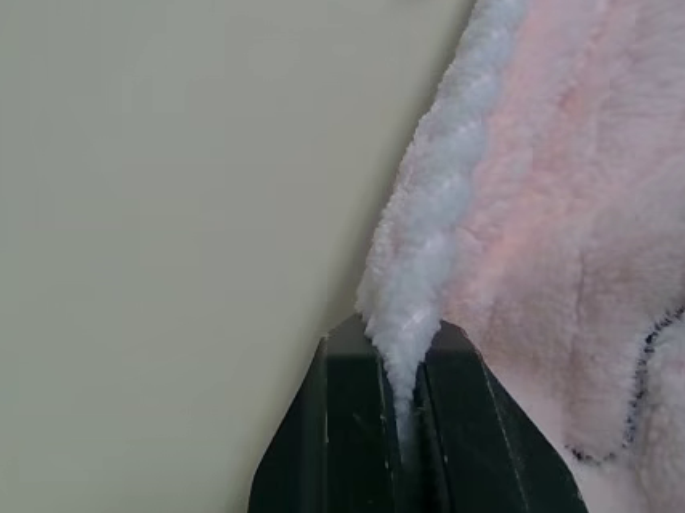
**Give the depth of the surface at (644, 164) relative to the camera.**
106 millimetres

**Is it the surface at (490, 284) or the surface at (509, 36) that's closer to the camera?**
the surface at (490, 284)

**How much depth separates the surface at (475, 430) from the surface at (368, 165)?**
77 millimetres

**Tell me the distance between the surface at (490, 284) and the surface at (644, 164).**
34 millimetres

